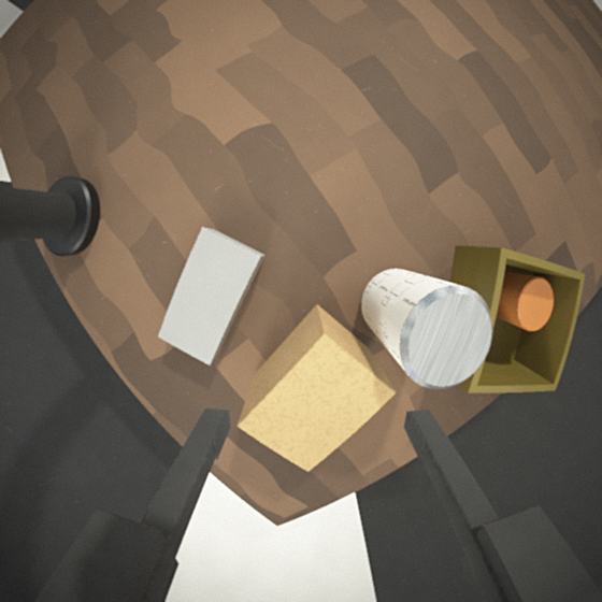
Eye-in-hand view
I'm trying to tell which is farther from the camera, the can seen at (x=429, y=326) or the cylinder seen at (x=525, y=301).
The cylinder is deeper.
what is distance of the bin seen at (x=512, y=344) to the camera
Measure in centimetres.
It's 28.4 centimetres away.
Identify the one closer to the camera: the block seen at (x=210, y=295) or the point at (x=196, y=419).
Looks like the block seen at (x=210, y=295).
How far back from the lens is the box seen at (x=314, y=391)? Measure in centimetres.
19.2 centimetres.
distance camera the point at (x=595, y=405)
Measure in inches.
I'd say 14.9 inches.
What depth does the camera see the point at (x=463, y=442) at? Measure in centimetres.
Estimated at 60.0 centimetres.
